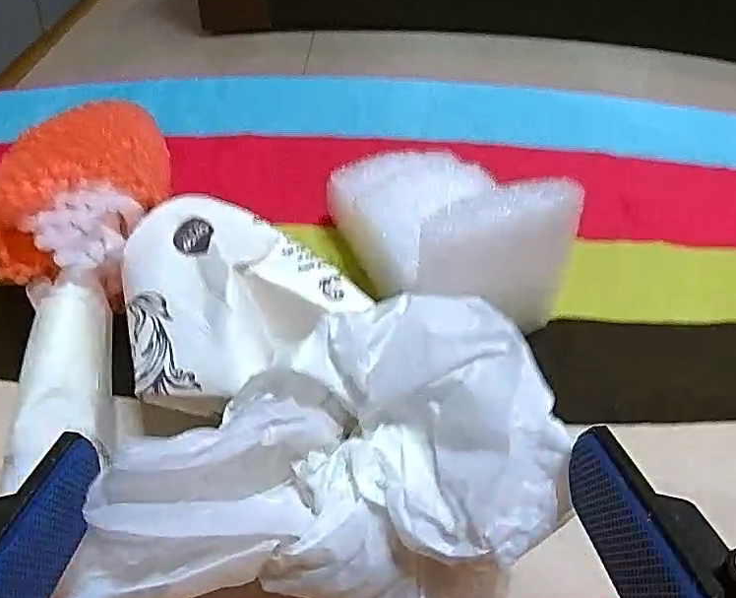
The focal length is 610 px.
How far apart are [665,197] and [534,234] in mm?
130

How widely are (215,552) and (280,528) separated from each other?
0.048ft

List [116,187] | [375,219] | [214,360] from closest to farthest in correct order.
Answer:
[214,360], [116,187], [375,219]

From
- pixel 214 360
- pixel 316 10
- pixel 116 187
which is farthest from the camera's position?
pixel 316 10

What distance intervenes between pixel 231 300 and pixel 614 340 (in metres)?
0.134

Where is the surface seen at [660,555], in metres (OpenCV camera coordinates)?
(0.043, 0.037, 0.076)

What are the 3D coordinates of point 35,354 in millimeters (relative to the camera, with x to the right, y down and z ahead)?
(-94, 16, 154)

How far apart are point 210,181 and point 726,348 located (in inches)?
9.05

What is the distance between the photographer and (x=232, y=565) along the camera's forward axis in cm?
11.6

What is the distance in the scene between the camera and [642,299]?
8.63 inches

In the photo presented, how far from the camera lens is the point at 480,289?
18.4 centimetres

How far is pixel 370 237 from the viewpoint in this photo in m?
0.202

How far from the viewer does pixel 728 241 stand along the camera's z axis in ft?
0.791

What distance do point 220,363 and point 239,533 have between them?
51mm

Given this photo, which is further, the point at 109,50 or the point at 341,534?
the point at 109,50

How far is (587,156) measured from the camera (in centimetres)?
28.2

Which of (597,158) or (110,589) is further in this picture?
(597,158)

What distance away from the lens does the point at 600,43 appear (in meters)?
1.371

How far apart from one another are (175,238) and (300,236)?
0.076 meters

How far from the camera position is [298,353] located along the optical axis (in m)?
0.146

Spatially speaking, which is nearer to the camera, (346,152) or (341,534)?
(341,534)

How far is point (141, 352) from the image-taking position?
0.520 ft

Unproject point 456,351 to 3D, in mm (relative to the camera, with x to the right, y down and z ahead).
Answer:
(19, 11, 132)
